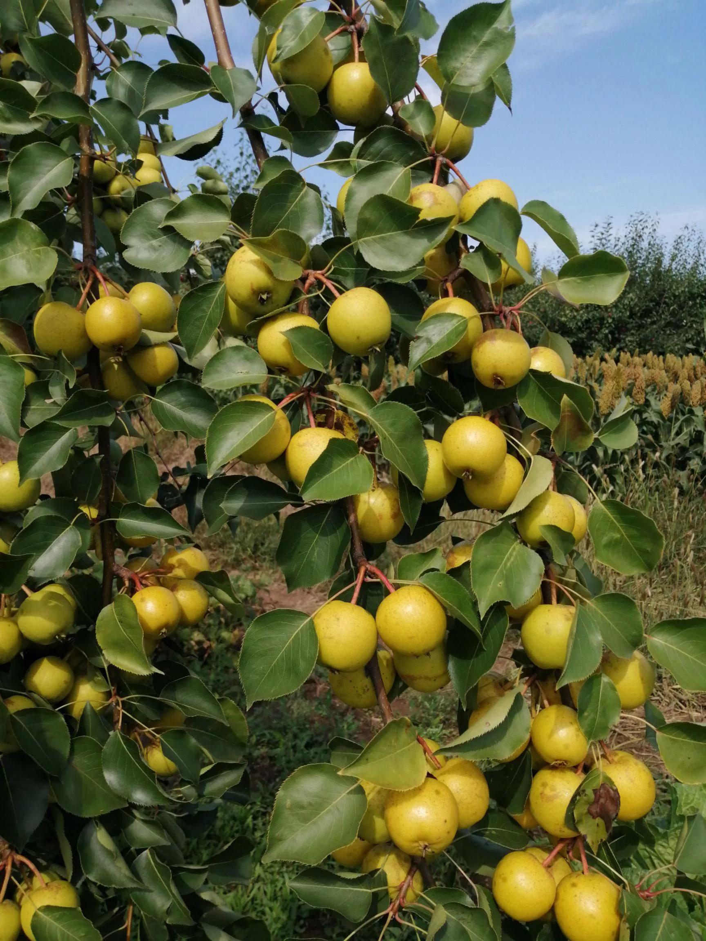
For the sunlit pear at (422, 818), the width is 0.05 m.
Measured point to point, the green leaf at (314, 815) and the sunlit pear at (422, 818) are 0.07 m apart.
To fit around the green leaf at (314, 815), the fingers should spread 0.06 m.
